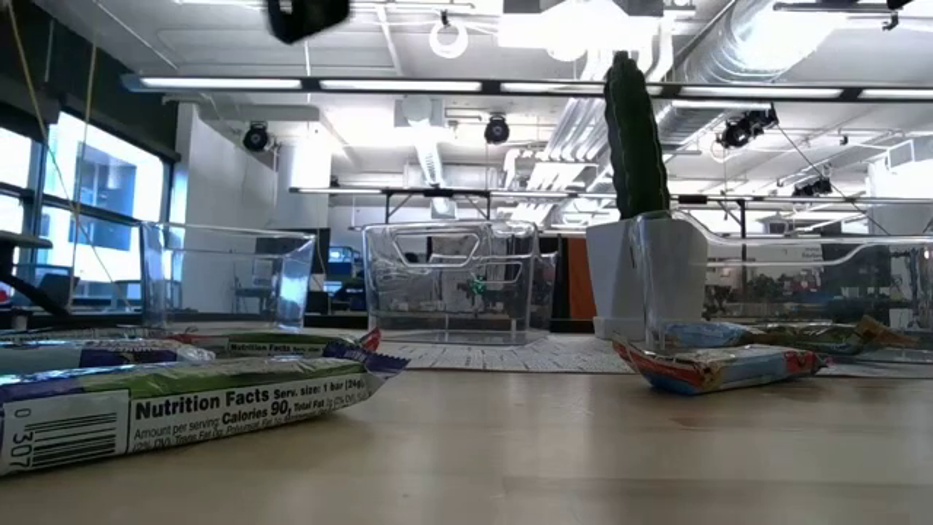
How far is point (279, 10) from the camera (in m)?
0.270
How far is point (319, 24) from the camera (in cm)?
29.5
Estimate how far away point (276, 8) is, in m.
0.270
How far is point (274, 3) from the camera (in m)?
0.268
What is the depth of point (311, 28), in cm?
29.2
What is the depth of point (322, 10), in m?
0.298
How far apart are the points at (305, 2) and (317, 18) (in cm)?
1.2
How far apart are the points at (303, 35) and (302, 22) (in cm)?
0.9
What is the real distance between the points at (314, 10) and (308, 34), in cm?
1.5
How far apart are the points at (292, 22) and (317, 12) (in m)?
0.017
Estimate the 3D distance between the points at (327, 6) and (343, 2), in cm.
1.4
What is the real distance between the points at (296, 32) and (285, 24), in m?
0.010
